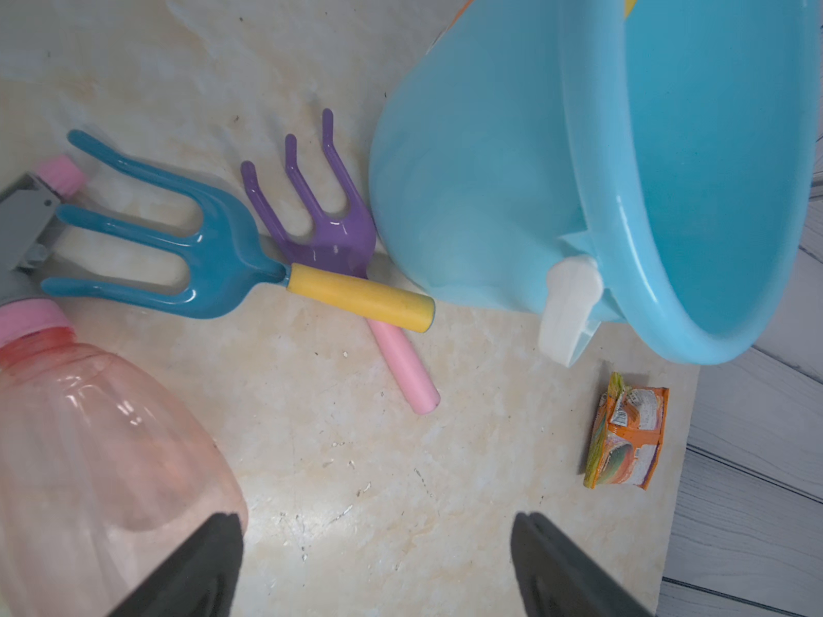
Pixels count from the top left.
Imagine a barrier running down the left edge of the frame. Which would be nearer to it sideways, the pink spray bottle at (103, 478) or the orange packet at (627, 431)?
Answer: the pink spray bottle
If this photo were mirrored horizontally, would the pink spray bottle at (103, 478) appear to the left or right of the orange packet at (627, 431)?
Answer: right
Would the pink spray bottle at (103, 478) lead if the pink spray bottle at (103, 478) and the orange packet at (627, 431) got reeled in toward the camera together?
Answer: yes
